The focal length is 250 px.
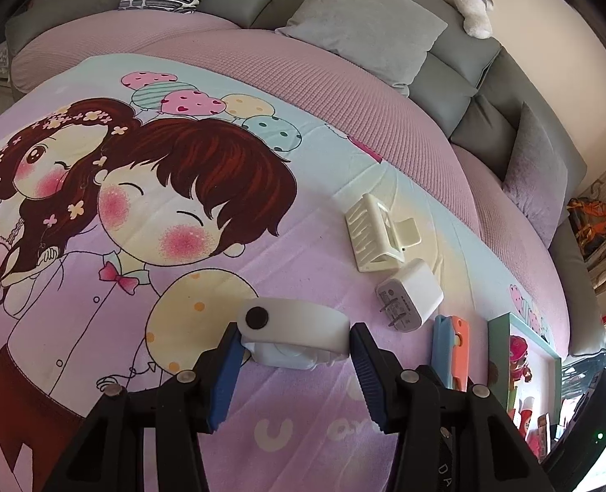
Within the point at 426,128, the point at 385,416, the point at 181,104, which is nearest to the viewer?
the point at 385,416

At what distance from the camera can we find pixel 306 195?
19.5cm

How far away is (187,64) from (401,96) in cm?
53.5

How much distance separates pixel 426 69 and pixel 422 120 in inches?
11.09

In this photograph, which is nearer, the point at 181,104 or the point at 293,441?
the point at 293,441

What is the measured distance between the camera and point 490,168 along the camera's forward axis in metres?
0.700

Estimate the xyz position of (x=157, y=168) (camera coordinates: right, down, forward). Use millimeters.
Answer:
(-100, -56, 150)

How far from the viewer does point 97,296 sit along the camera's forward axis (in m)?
0.102

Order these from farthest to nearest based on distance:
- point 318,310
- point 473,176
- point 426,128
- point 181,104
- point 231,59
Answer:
point 473,176 > point 426,128 > point 231,59 > point 181,104 > point 318,310

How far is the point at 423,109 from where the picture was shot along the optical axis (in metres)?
0.678

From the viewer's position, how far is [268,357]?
11.8 centimetres

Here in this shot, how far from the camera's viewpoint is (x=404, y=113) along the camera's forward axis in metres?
0.468

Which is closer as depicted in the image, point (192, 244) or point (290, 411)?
point (290, 411)

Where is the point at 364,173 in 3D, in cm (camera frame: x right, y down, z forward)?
(6.4, -7.5, 25.0)

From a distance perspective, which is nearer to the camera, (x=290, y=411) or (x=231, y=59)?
(x=290, y=411)

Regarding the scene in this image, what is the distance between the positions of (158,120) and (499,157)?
982 millimetres

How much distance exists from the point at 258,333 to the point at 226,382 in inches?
0.95

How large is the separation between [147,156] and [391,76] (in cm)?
67.2

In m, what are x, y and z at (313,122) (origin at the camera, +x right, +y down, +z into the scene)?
(0.013, -0.144, 0.271)

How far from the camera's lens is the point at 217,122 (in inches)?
7.81

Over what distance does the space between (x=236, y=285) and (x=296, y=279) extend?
38mm

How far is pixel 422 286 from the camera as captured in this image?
16.9 centimetres

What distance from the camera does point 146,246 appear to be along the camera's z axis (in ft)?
0.419
